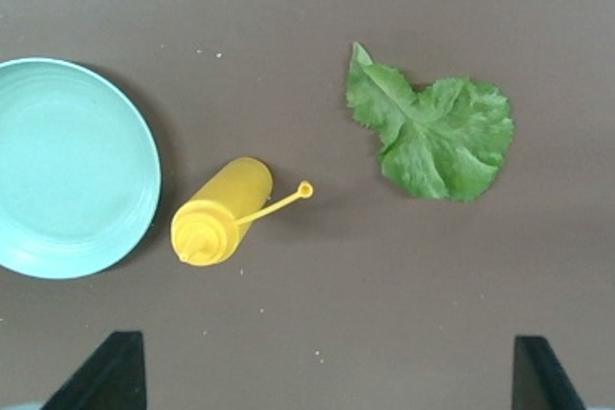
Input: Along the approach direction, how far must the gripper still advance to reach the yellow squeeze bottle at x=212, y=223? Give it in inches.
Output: 10 in
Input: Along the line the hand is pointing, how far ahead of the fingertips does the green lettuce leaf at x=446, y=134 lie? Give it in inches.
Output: 16 in
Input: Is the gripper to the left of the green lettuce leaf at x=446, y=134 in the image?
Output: yes
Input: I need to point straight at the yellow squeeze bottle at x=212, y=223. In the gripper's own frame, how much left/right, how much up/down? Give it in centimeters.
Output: left: 10 cm, then down: 4 cm
